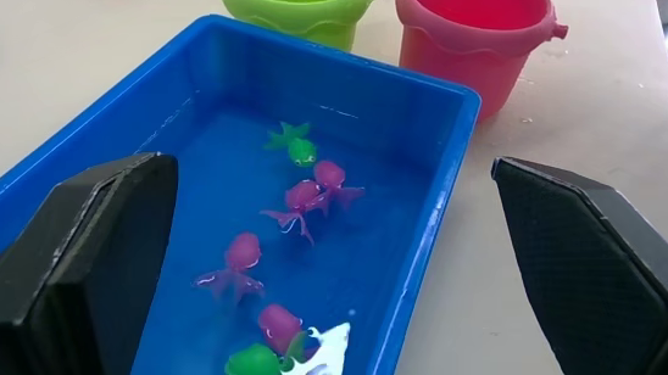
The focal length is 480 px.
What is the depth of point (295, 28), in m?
0.34
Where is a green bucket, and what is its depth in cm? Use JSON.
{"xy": [311, 18], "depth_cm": 34.0}
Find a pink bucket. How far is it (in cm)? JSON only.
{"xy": [471, 43], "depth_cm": 33.0}
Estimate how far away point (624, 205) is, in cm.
7.3
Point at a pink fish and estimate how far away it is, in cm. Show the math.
Position in the image: (306, 196)
Endpoints: (289, 223), (313, 182)
Span in pixels = √((313 − 289)² + (223 − 182)²) = 48 px
True span ≈ 2.9 cm
Depth = focal length × true span / span in pixels = 480 × 2.9 / 48 = 29.0 cm
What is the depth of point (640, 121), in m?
0.42
